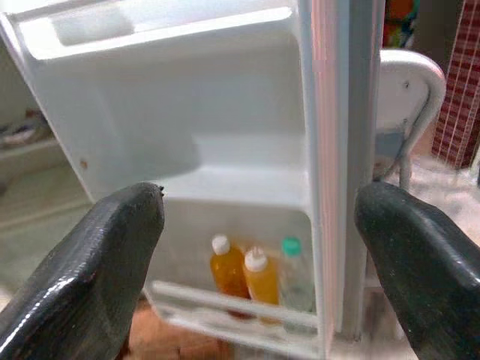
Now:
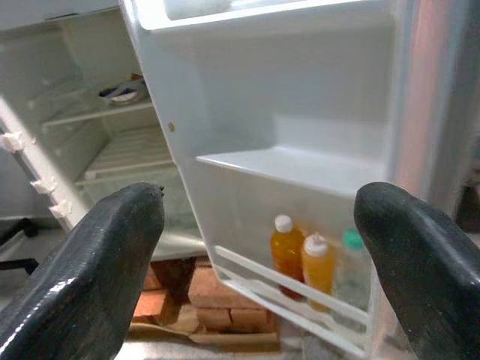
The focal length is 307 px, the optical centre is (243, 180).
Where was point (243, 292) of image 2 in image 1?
[190, 326]
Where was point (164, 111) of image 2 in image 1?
[72, 147]
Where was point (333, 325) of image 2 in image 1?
[285, 336]
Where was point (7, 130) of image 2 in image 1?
out of view
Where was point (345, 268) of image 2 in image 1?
[287, 277]
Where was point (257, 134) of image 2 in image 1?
[179, 158]
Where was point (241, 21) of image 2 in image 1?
[146, 45]
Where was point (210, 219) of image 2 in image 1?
hidden
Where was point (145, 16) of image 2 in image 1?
[35, 46]
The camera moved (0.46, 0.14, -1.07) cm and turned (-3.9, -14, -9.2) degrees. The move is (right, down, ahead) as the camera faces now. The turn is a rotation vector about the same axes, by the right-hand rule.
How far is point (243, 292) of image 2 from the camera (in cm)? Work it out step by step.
Match in image 1: (190, 326)
Lens distortion: small
With the camera's turn undone = (190, 326) rotated by (3.9, 14, 9.2) degrees = (246, 295)
Disparity in x = 246 − 243 = 3 px, too small to triangulate
Depth ≈ 67.9 cm
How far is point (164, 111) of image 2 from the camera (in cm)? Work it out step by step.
Match in image 1: (72, 147)
Lens distortion: small
With the camera's turn undone = (72, 147) rotated by (3.9, 14, 9.2) degrees = (167, 111)
Disparity in x = 167 − 164 = 3 px, too small to triangulate
Depth ≈ 48.9 cm
